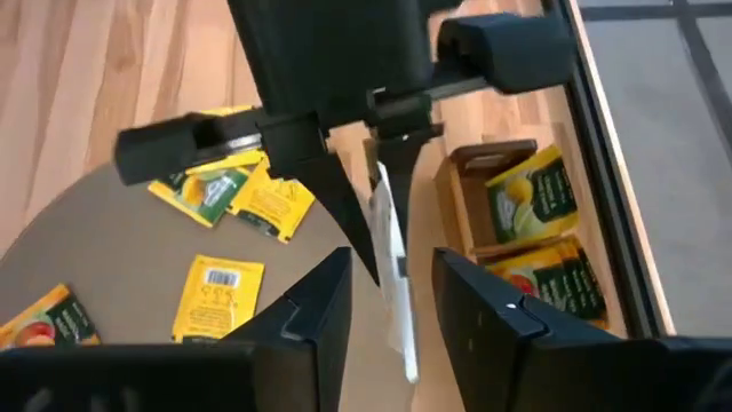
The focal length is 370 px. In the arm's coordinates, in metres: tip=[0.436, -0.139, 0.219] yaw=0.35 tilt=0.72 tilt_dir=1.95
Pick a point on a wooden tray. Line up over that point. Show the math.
Wooden tray: pixel (459, 160)
Going straight down, the gripper lands at: (383, 318)
Offset right in the picture ≈ 0.064 m
Offset up in the picture ≈ 0.122 m
Picture right, in the arm's axes = (cos(yaw), sin(yaw)) = (cos(0.35), sin(0.35)) = (0.939, 0.343)
Picture up, in the arm's axes = (-sin(yaw), cos(yaw)) = (-0.343, 0.939)
Move = offset right × picture right + offset up × picture up = 0.064 × (0.939, 0.343) + 0.122 × (-0.343, 0.939) = (0.018, 0.137) m
Goal = tip + move = (0.436, -0.139) + (0.018, 0.137) = (0.454, -0.002) m
Distance to move = √(0.018² + 0.137²) = 0.138 m
Already lined up (within 0.02 m)? 0.138 ≥ 0.02, so no
